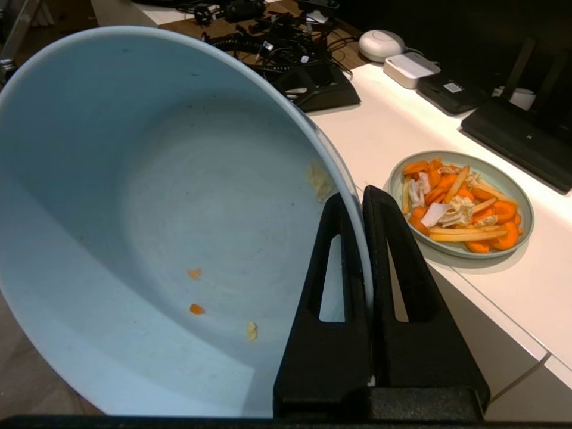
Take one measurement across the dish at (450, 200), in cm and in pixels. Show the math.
Actual size ≈ 19.9 cm
Opposite edges: (391, 175), (530, 235)
Size in pixels = √((530 - 391)² + (235 - 175)²) = 151 px
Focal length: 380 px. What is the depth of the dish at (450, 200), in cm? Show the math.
Depth = focal length · actual size / size in pixels = 380 · 19.9 / 151 = 50.1 cm
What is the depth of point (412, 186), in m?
0.522
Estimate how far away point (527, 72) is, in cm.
67.4
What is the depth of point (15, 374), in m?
0.721
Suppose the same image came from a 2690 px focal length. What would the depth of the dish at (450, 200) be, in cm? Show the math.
Depth = focal length · actual size / size in pixels = 2690 · 19.9 / 151 = 354.5 cm
